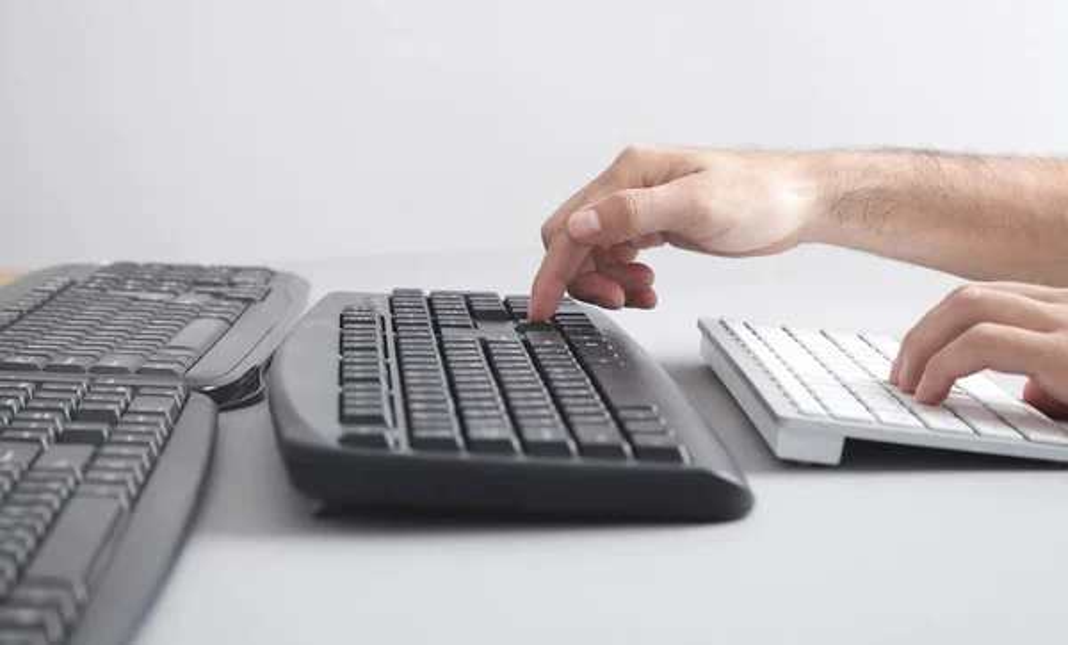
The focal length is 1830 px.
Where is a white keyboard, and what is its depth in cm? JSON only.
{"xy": [862, 398], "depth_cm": 76.2}
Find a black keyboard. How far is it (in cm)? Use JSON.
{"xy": [492, 414], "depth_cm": 67.7}
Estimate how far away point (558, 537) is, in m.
0.650
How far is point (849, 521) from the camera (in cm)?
67.6
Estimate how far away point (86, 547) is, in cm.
57.2
